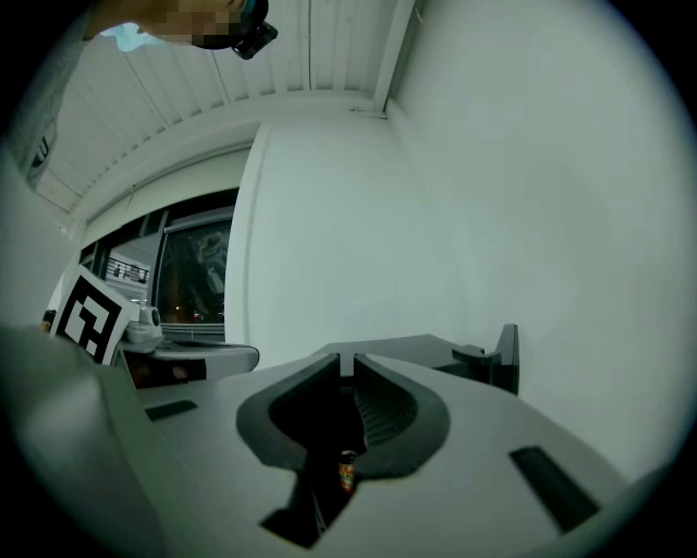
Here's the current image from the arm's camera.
Q1. Length of the straight line joining the surface at [413, 138] and the surface at [296, 172], in cm?
A1. about 74.9 centimetres

Q2. Do you think the surface at [413, 138] or the surface at [229, 155] is closer to the camera?
A2. the surface at [413, 138]

Q3. Estimate how far from the lens the surface at [384, 306] is. Measure in cm.
A3. about 66.6 centimetres

Q4. How far away does the surface at [327, 125] sit from the point where this was shot, in cm?
A4. about 93.4 centimetres

Q5. Next: the surface at [296, 172] or the surface at [289, 300], which is closer to the camera?
A5. the surface at [289, 300]

Q6. how far apart the surface at [280, 180] and the surface at [289, 300]
Measure in cm.
A6. about 65.1 centimetres

Q7. Judging from the image, how far is the surface at [229, 155] from the surface at [327, 125], in cm?
A7. about 87.8 centimetres

